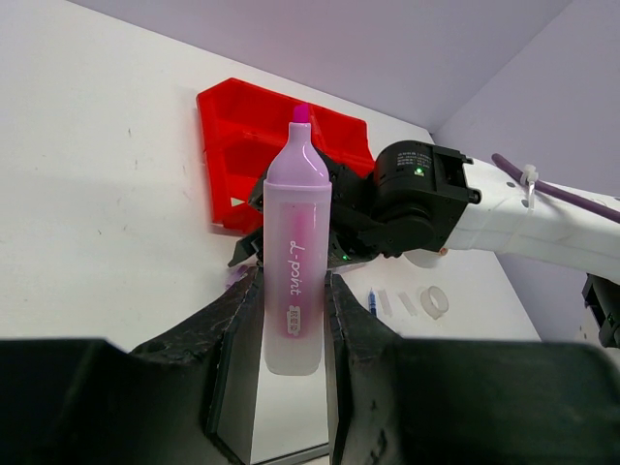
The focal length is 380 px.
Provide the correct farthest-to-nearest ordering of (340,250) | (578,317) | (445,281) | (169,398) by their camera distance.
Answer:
(578,317), (445,281), (340,250), (169,398)

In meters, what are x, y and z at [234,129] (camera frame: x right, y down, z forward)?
(-0.125, -0.178, 0.634)

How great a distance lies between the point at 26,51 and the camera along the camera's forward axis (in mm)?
500

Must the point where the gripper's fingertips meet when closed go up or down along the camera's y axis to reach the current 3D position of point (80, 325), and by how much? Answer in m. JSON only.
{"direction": "down", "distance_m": 0.070}

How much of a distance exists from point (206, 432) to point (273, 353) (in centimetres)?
8.4

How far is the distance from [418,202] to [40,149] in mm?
432

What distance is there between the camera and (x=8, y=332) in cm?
33.2

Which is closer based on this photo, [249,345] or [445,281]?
[249,345]

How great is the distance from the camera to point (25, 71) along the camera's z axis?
1.588 feet

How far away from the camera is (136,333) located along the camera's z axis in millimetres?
388

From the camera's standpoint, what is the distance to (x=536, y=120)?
0.89 m

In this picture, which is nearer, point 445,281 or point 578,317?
point 445,281

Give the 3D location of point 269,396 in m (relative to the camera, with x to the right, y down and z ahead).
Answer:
(-0.045, 0.181, 0.427)

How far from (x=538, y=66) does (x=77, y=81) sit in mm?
956

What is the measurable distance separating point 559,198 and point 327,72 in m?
0.66

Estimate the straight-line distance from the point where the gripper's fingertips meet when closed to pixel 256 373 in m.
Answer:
0.04

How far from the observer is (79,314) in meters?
0.37

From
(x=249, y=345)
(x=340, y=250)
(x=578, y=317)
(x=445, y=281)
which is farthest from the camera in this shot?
(x=578, y=317)

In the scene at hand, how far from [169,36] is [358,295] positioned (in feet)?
1.87

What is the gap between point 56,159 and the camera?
44.2cm

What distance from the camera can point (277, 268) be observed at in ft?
0.45

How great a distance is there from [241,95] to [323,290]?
52.9 cm

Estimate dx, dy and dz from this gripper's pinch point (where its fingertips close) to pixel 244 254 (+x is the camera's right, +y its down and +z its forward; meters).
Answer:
(-0.065, 0.003, 0.267)

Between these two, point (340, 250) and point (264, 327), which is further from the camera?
point (340, 250)

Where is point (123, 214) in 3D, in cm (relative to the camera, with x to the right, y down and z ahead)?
(-22.2, -2.6, 45.1)

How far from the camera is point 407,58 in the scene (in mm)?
864

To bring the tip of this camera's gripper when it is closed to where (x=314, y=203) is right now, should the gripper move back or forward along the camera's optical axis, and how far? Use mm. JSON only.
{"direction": "back", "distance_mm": 18}
